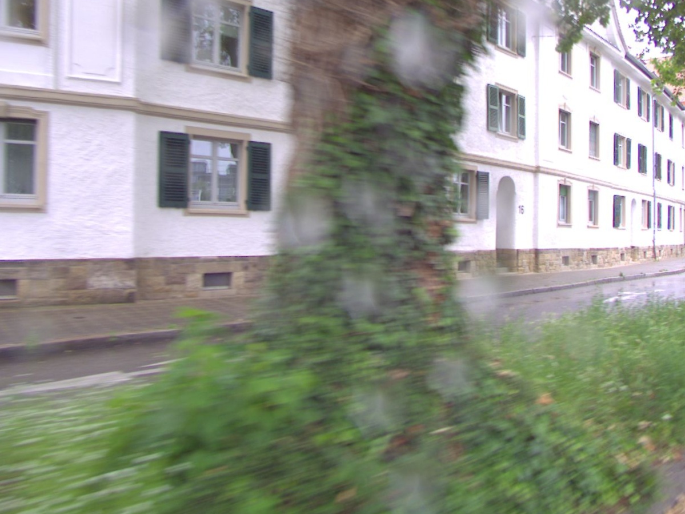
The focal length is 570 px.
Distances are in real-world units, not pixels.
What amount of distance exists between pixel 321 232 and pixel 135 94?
9818 millimetres

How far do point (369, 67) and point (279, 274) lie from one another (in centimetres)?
114

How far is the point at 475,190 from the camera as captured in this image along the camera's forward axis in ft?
60.2

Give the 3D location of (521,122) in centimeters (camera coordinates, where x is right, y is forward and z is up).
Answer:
(646, 2002, 465)

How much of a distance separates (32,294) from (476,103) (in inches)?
541

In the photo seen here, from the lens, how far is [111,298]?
1103 centimetres

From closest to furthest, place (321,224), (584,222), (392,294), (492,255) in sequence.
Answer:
(321,224) < (392,294) < (492,255) < (584,222)

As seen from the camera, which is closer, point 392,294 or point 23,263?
point 23,263

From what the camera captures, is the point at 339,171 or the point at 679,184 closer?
the point at 339,171

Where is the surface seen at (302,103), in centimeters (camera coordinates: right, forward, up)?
(-22, 307, 81)

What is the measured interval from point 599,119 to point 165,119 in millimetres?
20267

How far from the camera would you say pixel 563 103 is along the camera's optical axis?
22.1m

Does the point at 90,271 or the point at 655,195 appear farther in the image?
the point at 655,195

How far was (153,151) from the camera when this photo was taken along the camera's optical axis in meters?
11.6

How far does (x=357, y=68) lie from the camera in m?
2.81

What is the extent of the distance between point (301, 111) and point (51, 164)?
29.9 feet

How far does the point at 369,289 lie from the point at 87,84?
24.8 ft

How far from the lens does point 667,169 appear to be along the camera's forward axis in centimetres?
3484

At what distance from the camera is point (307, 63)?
2.92m

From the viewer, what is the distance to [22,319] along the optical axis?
911cm

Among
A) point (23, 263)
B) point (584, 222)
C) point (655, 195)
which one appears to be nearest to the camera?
point (23, 263)

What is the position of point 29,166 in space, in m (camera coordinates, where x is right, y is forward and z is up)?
(-5.99, 10.99, 1.69)

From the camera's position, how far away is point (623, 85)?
28403mm
